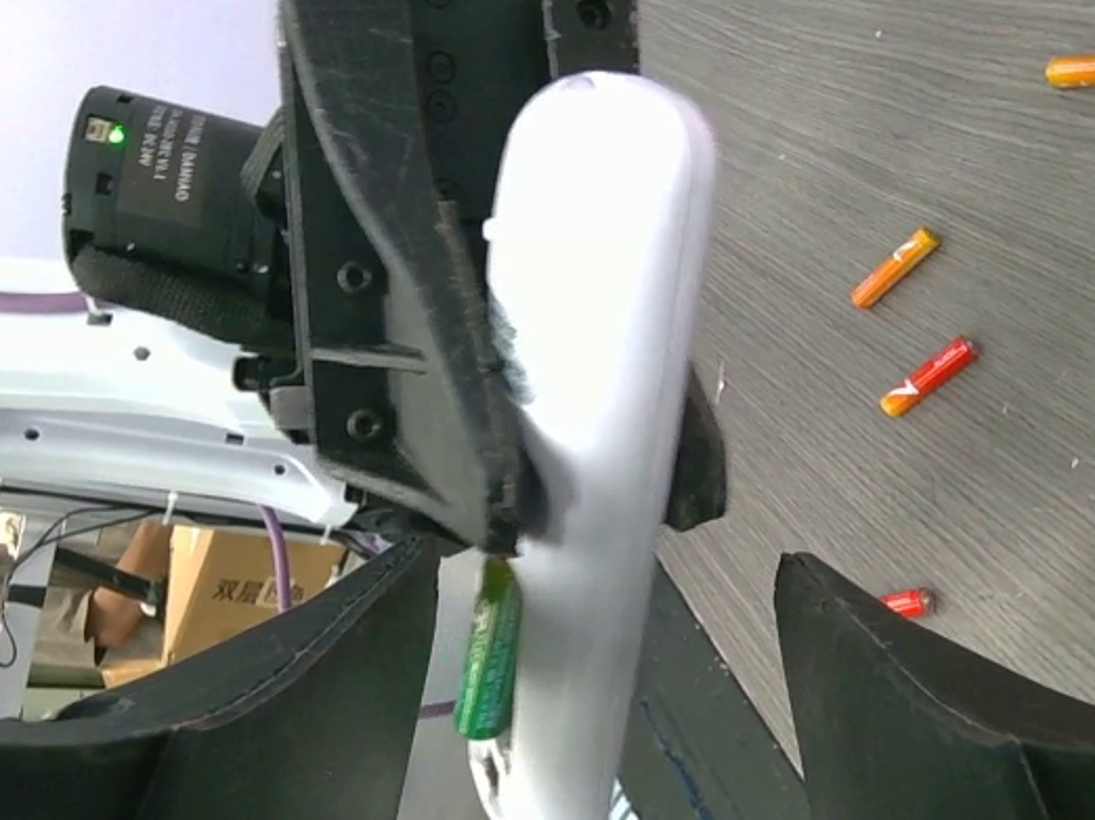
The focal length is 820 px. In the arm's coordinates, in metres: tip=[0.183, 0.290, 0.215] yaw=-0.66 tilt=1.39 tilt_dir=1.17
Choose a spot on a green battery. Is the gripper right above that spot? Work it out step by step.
Green battery: at (487, 653)
Going straight down, the gripper lands at: (604, 559)
Error right in the image ≈ -0.014 m
Error up in the image ≈ -0.017 m
Image right, in the arm's axes = (cos(yaw), sin(yaw)) = (cos(-0.66), sin(-0.66)) = (0.790, -0.613)
Image up, in the arm's axes = (-sin(yaw), cos(yaw)) = (0.613, 0.790)
Move = error right × image right + error up × image up = -0.014 × (0.790, -0.613) + (-0.017) × (0.613, 0.790) = (-0.021, -0.005) m
Goal = tip + move = (0.183, 0.290) + (-0.021, -0.005) = (0.162, 0.285) m
Distance to move = √((-0.021)² + (-0.005)²) = 0.022 m
Lined up (within 0.02 m)? 0.022 ≥ 0.02, so no
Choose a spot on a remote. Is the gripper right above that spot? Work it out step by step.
Remote: at (598, 422)
Going straight down, the gripper lands at: (604, 559)
Error right in the image ≈ 0.038 m
Error up in the image ≈ 0.007 m
Image right, in the arm's axes = (cos(yaw), sin(yaw)) = (cos(-0.66), sin(-0.66)) = (0.790, -0.613)
Image up, in the arm's axes = (-sin(yaw), cos(yaw)) = (0.613, 0.790)
Move = error right × image right + error up × image up = 0.038 × (0.790, -0.613) + 0.007 × (0.613, 0.790) = (0.034, -0.018) m
Goal = tip + move = (0.183, 0.290) + (0.034, -0.018) = (0.217, 0.272) m
Distance to move = √(0.034² + (-0.018)²) = 0.038 m
Lined up (within 0.02 m)? 0.038 ≥ 0.02, so no
